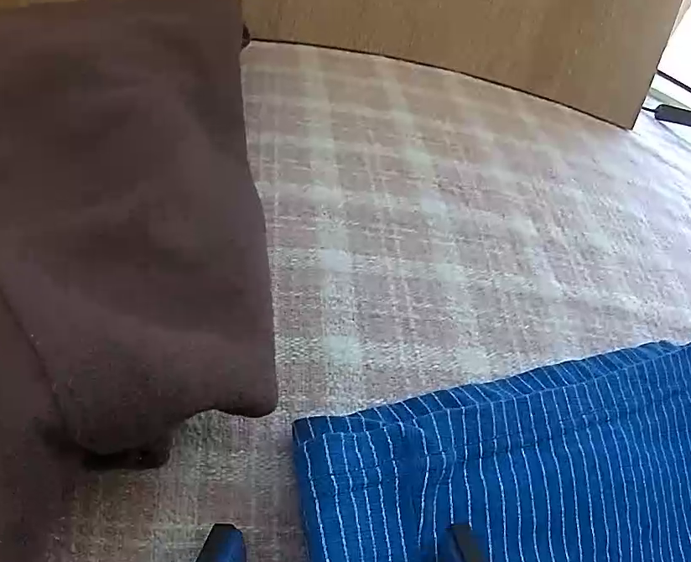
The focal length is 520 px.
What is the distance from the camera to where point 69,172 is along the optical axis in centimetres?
15.3

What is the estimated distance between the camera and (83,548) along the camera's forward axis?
109mm

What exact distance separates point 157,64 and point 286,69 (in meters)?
0.11

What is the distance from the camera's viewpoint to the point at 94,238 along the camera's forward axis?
13.5 centimetres

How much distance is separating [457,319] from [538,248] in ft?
0.23

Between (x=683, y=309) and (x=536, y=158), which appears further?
(x=536, y=158)

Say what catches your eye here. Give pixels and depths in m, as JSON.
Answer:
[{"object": "plaid blanket", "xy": [434, 211], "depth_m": 0.229}, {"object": "blue striped garment", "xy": [559, 502], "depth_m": 0.127}]

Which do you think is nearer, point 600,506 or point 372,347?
point 600,506

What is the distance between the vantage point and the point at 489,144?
0.940ft

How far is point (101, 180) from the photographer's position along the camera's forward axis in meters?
0.15

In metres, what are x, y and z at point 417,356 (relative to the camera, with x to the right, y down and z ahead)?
(0.024, 0.025, 0.172)

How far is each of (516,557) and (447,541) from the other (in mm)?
31

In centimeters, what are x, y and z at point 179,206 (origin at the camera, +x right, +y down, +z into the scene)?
(-5.0, -2.4, 15.1)

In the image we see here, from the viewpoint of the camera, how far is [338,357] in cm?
16.6

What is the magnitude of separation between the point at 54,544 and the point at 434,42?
359mm

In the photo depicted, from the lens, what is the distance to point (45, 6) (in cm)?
23.7

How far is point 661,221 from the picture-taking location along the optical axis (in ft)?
0.94

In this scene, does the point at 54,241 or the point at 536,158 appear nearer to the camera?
the point at 54,241
